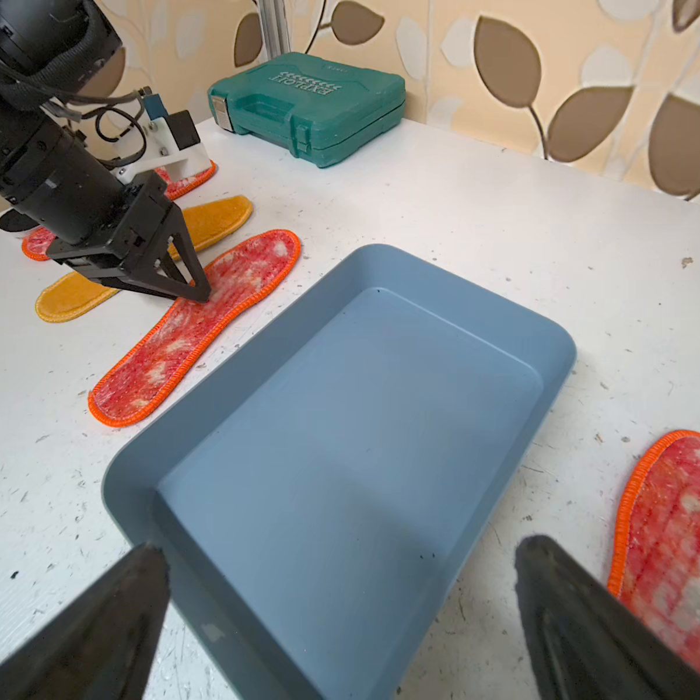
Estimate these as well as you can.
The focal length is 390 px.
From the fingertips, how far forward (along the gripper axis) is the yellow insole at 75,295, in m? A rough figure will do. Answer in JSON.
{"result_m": 0.31}

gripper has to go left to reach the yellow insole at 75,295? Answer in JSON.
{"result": true}

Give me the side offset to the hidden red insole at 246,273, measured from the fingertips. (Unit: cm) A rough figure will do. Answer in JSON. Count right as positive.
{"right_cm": -9}

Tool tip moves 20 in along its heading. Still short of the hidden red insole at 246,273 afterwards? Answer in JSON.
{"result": false}

